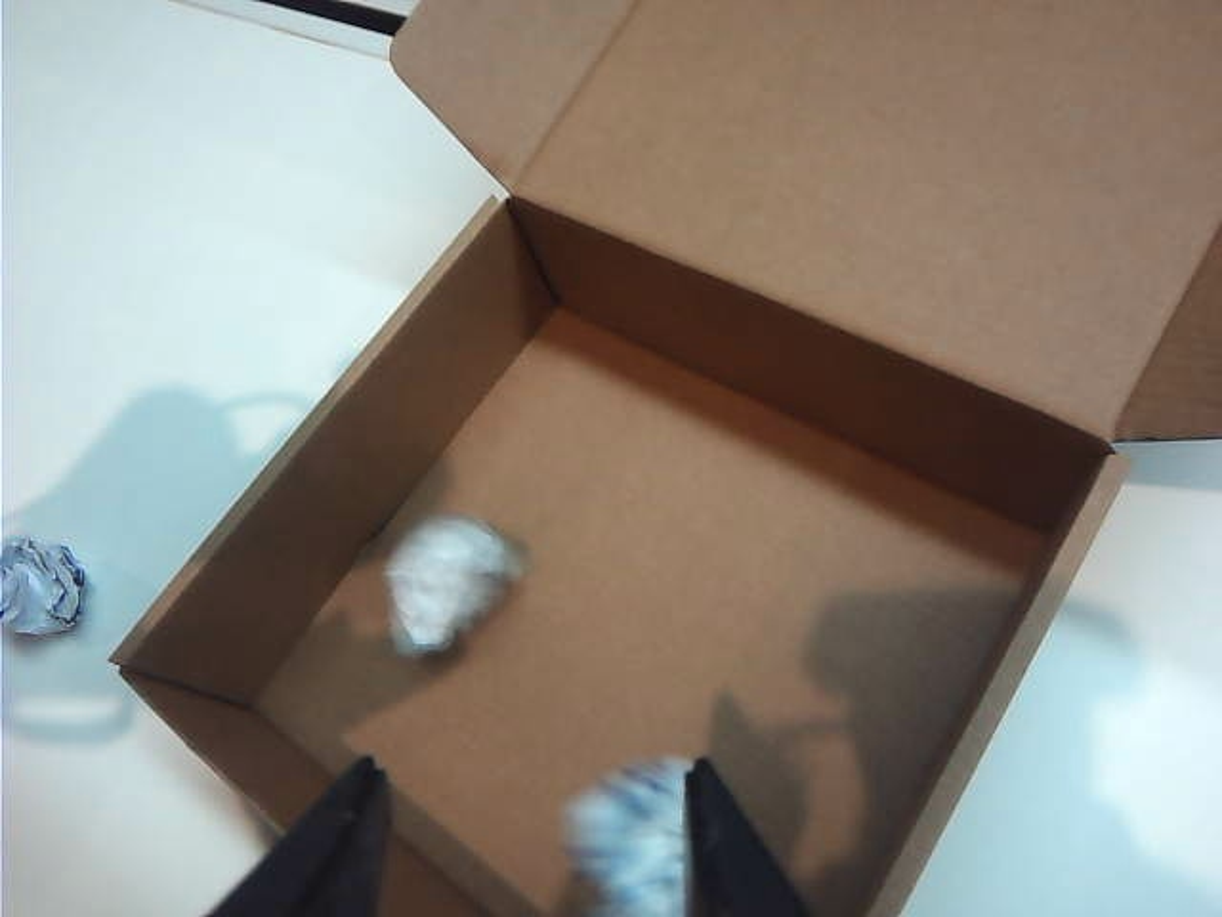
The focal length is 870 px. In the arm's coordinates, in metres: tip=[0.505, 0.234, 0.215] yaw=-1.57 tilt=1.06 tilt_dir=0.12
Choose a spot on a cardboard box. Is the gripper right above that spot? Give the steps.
Cardboard box: at (795, 344)
Where the gripper would land: (713, 879)
Error right in the picture: about 0.033 m
Error up in the picture: about 0.141 m
Picture right, in the arm's axes = (cos(yaw), sin(yaw)) = (cos(-1.57), sin(-1.57)) = (0.001, -1.000)
Picture up, in the arm's axes = (-sin(yaw), cos(yaw)) = (1.000, 0.001)
Move = error right * picture right + error up * picture up = 0.033 * (0.001, -1.000) + 0.141 * (1.000, 0.001) = (0.141, -0.033) m
Target = tip + move = (0.505, 0.234) + (0.141, -0.033) = (0.646, 0.201) m
Length of the move = sqrt(0.141^2 + (-0.033)^2) = 0.145 m
Lined up (within 0.02 m)? 0.145 >= 0.02, so no
